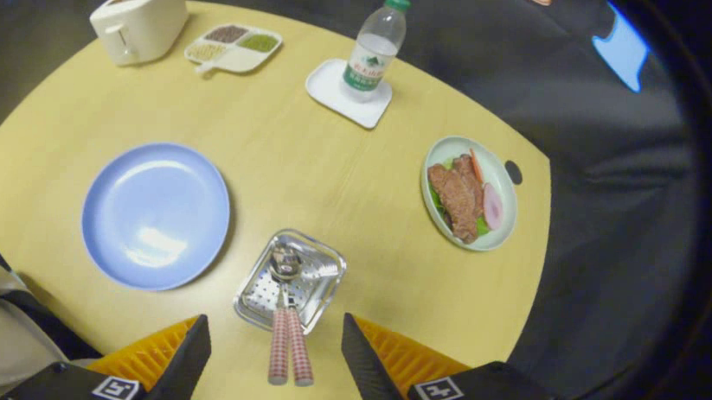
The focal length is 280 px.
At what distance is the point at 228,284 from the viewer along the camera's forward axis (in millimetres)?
310

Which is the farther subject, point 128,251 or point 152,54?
point 152,54

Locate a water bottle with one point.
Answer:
[375, 51]

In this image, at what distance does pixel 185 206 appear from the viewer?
31.6 centimetres

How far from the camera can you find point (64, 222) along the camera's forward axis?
0.248m

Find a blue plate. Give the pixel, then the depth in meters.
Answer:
(156, 214), 0.299 meters

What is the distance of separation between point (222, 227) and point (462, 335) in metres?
0.407

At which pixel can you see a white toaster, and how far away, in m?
(139, 21), 0.265 m

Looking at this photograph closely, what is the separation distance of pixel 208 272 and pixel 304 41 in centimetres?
52.3

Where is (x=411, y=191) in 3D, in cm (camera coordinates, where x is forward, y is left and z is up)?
(43.4, -8.7, 1.6)

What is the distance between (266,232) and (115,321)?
0.259 meters

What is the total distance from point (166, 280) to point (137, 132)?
272 millimetres

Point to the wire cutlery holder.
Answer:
[290,280]

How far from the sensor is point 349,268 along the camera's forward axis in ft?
1.206

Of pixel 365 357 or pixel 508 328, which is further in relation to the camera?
pixel 508 328

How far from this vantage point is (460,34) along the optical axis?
498 millimetres

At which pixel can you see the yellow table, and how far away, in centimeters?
(316, 166), 40.0 centimeters

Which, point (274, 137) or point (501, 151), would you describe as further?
point (501, 151)

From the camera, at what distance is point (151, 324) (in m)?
0.255

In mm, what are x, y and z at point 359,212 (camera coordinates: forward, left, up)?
(397, -5, -21)

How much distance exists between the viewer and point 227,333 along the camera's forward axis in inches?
11.30

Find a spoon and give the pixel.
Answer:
(289, 321)

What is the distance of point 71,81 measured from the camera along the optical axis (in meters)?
0.308
